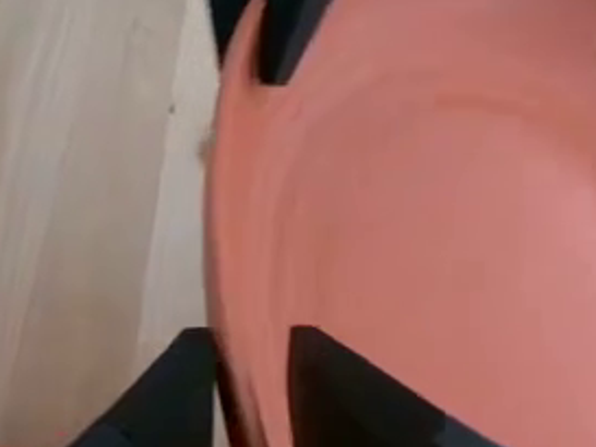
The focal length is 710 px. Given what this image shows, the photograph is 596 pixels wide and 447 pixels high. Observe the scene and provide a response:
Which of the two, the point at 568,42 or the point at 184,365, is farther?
the point at 568,42

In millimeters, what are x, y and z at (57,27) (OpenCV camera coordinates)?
(-108, -89, 307)

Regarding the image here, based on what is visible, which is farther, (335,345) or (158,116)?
(158,116)

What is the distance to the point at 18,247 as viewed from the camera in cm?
25.7

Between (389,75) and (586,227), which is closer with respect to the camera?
(389,75)

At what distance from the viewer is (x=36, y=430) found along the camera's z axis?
0.235m

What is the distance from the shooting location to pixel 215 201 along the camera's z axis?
4.23 inches

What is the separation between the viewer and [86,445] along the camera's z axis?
66 millimetres

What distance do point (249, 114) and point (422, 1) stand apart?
0.067 m

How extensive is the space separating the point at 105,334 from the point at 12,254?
0.047 m

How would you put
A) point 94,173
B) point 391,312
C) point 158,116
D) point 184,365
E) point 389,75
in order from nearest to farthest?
point 184,365, point 391,312, point 389,75, point 94,173, point 158,116

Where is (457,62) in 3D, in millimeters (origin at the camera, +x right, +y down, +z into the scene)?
(38, -40, 183)

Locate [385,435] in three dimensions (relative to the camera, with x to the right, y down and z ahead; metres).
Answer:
(0.008, 0.021, 0.072)

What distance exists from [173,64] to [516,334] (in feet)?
0.750

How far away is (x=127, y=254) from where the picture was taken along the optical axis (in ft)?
0.938

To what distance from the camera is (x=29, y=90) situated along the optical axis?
0.286m

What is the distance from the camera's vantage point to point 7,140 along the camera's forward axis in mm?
270

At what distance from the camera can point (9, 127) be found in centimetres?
27.3

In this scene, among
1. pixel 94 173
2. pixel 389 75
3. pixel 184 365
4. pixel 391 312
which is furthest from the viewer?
pixel 94 173

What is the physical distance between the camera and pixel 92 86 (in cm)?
30.7

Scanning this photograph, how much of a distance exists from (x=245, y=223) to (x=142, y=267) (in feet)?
0.584

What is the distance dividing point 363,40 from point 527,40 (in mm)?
51

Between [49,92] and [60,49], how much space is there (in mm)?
24
